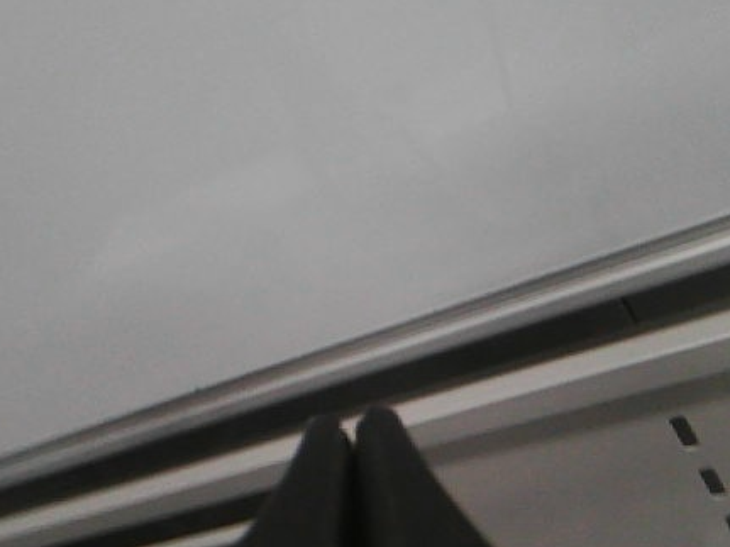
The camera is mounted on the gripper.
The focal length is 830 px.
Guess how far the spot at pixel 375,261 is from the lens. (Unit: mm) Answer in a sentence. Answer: The spot at pixel 375,261 is at a depth of 322 millimeters.
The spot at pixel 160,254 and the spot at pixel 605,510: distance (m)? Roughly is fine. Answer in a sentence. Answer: The distance of the spot at pixel 160,254 from the spot at pixel 605,510 is about 0.25 meters.
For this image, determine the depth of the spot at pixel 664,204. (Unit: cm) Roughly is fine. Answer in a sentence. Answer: From the lens, the spot at pixel 664,204 is about 29 centimeters away.
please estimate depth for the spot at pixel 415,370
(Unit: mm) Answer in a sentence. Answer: The distance from the camera to the spot at pixel 415,370 is 360 millimeters.
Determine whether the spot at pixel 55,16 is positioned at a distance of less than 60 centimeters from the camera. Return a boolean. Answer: true
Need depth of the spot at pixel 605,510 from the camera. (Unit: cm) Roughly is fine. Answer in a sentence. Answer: The spot at pixel 605,510 is at a depth of 42 centimeters.
